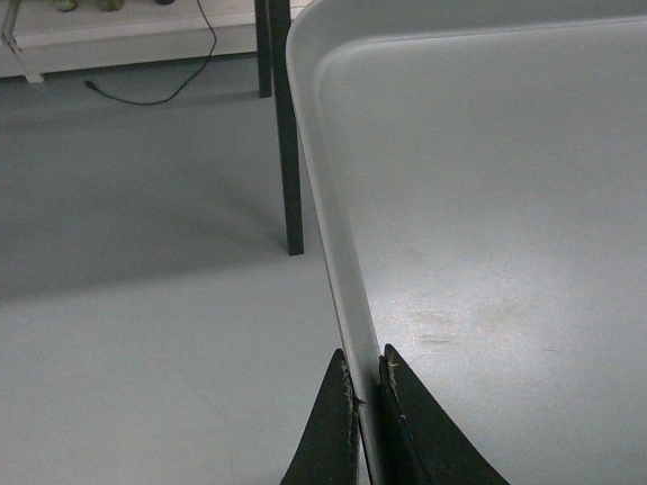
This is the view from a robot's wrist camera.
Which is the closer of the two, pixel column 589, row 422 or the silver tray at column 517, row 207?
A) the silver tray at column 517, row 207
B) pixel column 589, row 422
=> B
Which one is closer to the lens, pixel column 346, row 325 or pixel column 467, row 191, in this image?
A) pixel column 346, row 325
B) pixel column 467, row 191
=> A
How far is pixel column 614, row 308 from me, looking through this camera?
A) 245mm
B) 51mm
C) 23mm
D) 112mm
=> D
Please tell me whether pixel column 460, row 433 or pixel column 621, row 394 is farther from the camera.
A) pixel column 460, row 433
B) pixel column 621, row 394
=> B
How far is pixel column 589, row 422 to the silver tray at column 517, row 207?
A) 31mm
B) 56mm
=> B
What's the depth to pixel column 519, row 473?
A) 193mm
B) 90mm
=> B
